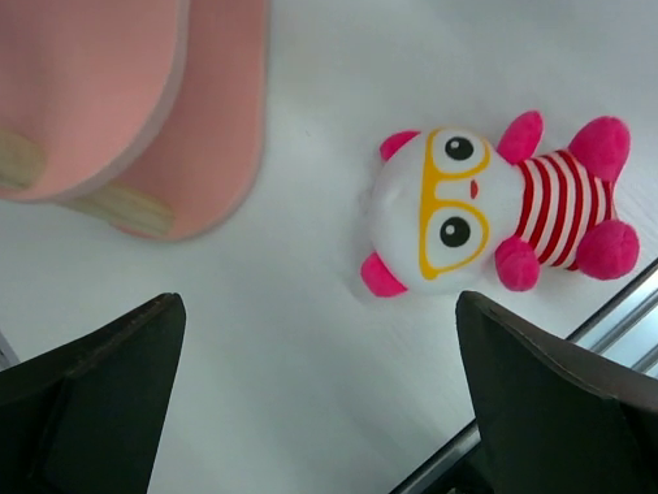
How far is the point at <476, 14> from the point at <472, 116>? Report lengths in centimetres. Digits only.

9.3

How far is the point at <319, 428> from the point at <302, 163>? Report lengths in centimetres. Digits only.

22.9

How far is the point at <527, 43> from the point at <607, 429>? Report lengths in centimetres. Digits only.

43.5

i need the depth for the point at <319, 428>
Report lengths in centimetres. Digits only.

42.6

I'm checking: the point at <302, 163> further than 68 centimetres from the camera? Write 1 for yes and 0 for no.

0

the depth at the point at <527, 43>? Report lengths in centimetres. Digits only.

43.5

